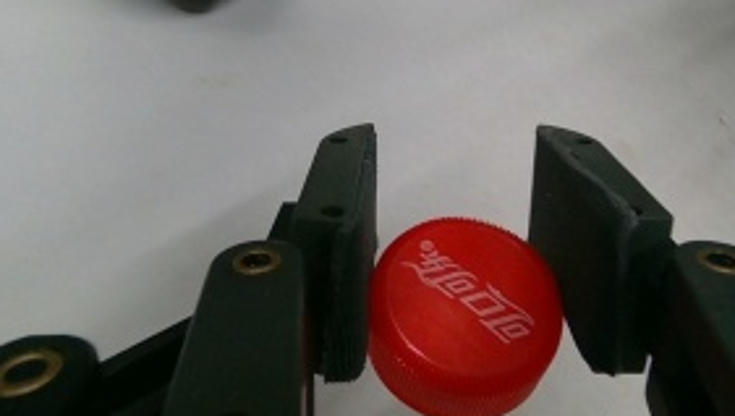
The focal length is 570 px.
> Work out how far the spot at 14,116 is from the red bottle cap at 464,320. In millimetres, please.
Just about 120 mm.
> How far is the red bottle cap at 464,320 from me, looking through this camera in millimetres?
Depth: 87 mm.
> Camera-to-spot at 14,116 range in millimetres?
About 142 mm from the camera.
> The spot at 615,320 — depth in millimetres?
Roughly 79 mm from the viewpoint.
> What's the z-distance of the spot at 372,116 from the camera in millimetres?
The camera is 163 mm from the spot at 372,116.
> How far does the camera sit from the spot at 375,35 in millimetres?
Somewhere near 177 mm.
